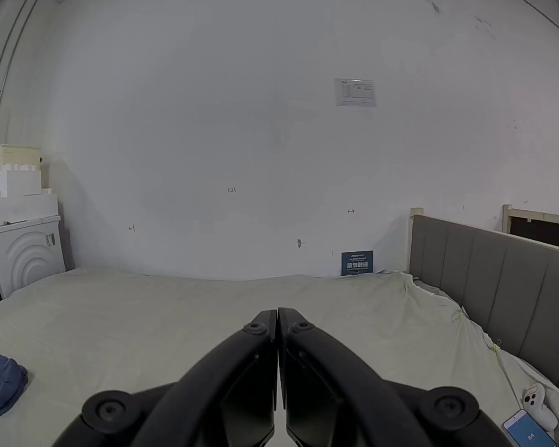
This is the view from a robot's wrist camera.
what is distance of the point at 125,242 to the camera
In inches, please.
50.0 inches
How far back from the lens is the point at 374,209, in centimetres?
119.4 centimetres
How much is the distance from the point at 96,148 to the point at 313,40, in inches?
58.8 inches
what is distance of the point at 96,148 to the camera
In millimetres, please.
1194 millimetres
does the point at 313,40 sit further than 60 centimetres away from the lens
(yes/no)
yes
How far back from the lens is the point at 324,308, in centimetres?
84.8 centimetres
